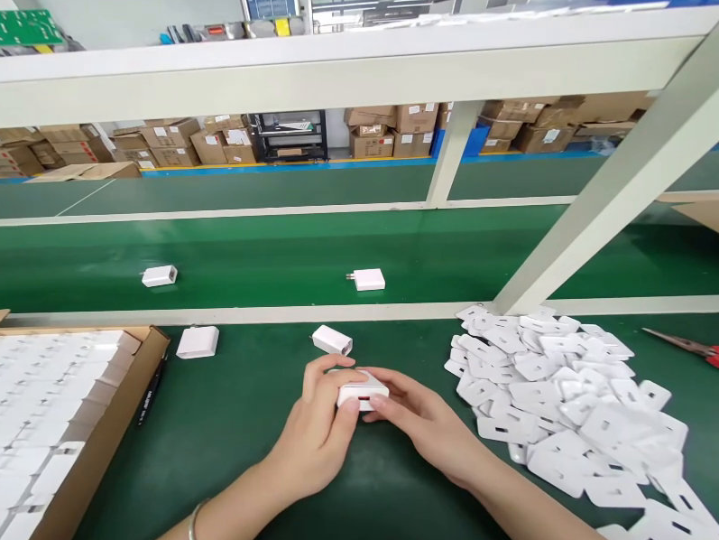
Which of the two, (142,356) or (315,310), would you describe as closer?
(142,356)

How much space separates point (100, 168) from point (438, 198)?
1.595 meters

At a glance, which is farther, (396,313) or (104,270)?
(104,270)

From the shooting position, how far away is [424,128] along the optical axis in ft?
8.533

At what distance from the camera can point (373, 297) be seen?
57.7 cm

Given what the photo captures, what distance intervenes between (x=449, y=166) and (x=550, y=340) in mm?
519

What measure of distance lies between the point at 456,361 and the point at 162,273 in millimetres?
581

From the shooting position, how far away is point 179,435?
1.176ft

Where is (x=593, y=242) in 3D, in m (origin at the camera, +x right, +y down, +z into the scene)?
(0.263, -0.043, 0.361)

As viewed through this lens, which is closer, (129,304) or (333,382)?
(333,382)

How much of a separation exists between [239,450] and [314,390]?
0.580ft

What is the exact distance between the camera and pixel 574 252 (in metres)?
0.378

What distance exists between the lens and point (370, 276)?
56.9cm

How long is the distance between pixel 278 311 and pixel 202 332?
0.129 meters

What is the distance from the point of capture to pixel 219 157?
9.600ft

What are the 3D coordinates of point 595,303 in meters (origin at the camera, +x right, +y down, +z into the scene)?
(0.400, 0.074, 0.557)

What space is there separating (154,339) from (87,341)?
0.097 metres

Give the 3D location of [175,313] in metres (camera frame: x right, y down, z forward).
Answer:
(-0.338, 0.108, 0.498)

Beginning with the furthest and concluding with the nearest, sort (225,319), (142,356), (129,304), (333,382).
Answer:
(129,304), (225,319), (142,356), (333,382)

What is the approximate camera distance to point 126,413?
0.352 metres

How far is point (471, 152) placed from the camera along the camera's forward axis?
118.91 inches

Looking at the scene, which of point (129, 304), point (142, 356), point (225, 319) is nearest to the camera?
point (142, 356)

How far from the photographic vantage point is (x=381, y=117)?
2698 mm
